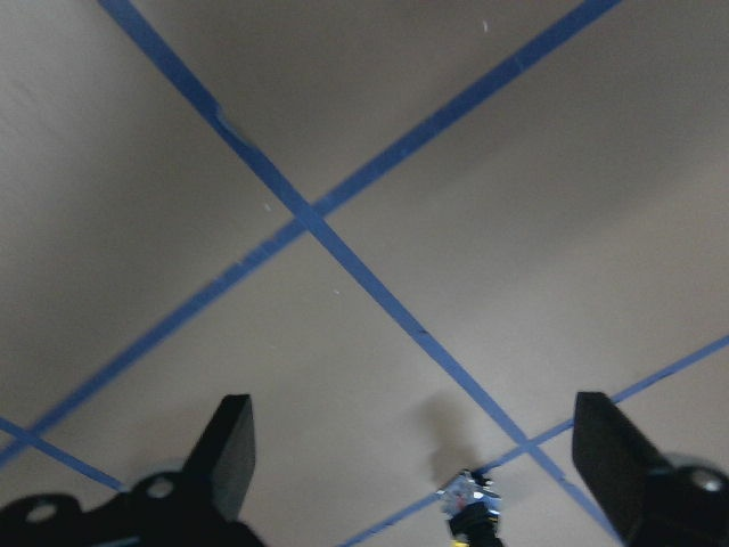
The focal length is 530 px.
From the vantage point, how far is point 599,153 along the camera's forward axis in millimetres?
252

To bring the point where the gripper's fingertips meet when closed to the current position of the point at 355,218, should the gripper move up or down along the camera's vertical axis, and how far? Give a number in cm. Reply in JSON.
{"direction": "up", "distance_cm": 6.5}

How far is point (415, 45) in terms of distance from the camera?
214 mm

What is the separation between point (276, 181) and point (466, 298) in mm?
126

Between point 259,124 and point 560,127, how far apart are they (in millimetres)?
135

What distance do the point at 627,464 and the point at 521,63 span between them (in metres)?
0.17

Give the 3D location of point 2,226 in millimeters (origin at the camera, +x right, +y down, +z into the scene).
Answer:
(-172, -21, 247)

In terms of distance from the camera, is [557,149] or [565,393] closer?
[557,149]

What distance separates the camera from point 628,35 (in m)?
0.22

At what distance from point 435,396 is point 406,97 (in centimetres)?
20.2

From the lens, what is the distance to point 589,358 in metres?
0.34

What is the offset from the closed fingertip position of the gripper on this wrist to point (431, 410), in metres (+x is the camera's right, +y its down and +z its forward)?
(0.028, 0.055, 0.202)

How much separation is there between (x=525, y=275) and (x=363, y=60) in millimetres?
147

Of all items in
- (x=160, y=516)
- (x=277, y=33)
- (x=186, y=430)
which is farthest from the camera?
(x=186, y=430)

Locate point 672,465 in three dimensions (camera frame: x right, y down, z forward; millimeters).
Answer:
(62, 40, 109)

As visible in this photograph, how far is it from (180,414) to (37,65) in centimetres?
21.7

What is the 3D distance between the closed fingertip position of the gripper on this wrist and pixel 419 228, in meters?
0.13

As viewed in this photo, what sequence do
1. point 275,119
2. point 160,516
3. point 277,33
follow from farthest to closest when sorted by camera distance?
point 275,119 → point 277,33 → point 160,516

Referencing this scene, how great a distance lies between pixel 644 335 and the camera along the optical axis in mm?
335

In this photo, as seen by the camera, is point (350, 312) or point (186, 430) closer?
point (350, 312)

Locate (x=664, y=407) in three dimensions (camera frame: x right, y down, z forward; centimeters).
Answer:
(21.1, 9.8, 38.4)

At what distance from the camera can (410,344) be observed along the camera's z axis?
320mm

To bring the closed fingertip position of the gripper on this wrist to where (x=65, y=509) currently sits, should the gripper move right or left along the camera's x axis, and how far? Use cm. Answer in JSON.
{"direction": "left", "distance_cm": 6.5}

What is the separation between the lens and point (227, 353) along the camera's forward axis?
1.017 ft

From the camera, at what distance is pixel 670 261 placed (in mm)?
299

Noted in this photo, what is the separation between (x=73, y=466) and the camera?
0.36 m
